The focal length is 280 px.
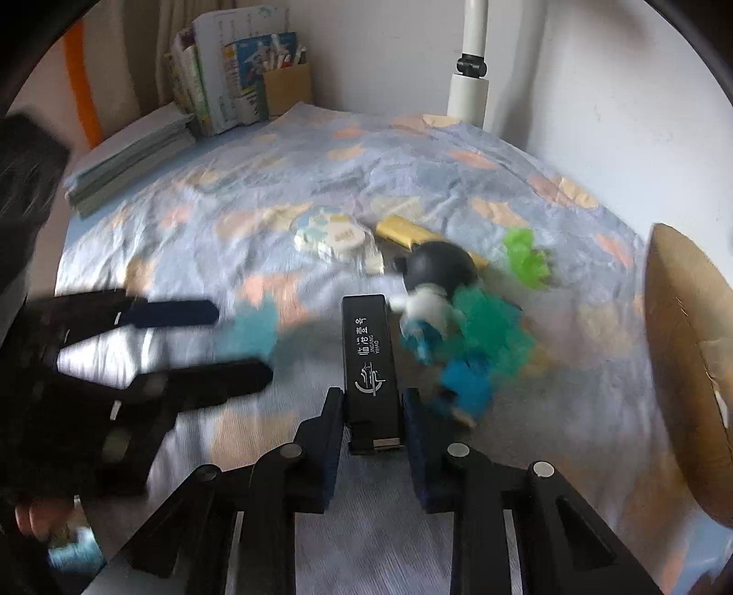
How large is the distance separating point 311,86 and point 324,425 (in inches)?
24.71

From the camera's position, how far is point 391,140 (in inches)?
11.20

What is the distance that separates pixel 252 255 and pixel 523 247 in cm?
19.2

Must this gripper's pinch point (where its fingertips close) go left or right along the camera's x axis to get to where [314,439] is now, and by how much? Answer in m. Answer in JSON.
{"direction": "left", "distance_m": 0.019}

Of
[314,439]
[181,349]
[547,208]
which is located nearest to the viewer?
[314,439]

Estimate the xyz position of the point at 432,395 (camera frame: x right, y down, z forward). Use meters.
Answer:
(0.030, 0.034, 0.130)

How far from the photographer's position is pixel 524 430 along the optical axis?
11.6cm

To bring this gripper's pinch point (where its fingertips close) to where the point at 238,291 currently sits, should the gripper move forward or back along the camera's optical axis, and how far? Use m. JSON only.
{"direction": "forward", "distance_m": 0.039}

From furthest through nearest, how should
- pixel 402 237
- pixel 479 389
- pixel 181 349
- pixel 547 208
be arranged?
1. pixel 547 208
2. pixel 402 237
3. pixel 181 349
4. pixel 479 389

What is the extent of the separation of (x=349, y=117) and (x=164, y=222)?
30.6 cm

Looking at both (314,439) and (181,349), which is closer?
(314,439)

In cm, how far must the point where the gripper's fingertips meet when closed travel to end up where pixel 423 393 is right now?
2.5

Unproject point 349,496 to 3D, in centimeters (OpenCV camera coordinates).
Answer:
(-0.8, 7.2, 10.2)

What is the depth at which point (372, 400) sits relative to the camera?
0.116 metres

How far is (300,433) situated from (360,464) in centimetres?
3.7

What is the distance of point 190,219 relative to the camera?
0.222m

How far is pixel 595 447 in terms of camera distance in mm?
105

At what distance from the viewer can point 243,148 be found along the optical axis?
1.099ft

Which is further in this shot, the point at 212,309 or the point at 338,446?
the point at 212,309

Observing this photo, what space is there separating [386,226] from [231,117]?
1.710 feet

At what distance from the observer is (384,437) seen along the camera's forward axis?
0.108 metres

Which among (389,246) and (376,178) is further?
(376,178)

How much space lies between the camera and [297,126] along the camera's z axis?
1.241 ft

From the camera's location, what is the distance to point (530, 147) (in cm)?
28.6

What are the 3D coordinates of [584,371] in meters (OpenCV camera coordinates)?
(0.129, 0.028, 0.132)

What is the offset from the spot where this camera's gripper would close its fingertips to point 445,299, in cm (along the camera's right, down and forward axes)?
(3.6, -4.9, 0.4)

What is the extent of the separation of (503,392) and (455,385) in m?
0.031
